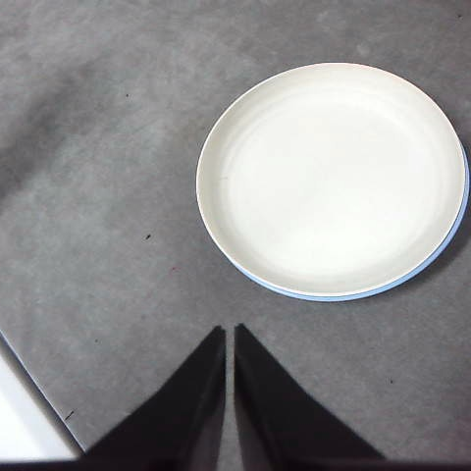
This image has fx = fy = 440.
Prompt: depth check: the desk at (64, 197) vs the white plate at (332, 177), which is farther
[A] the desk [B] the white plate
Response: [A] the desk

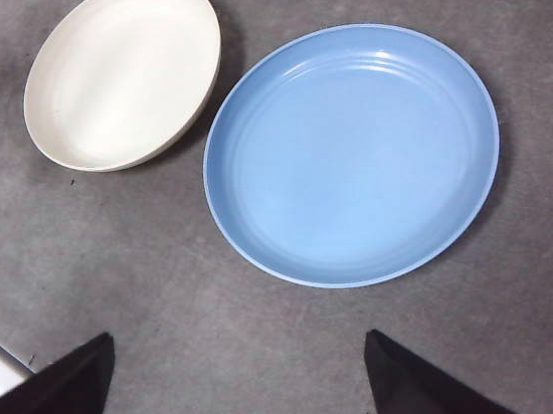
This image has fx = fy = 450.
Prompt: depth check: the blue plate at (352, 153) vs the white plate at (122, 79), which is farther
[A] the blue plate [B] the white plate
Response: [B] the white plate

